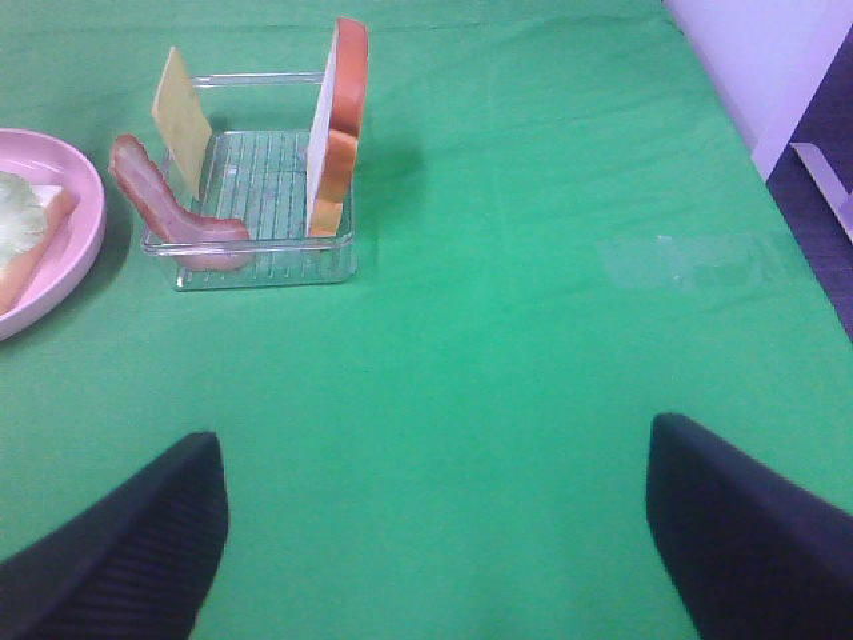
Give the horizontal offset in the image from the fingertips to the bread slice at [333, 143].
50 mm to the left
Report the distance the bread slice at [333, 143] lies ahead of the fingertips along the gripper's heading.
around 312 mm
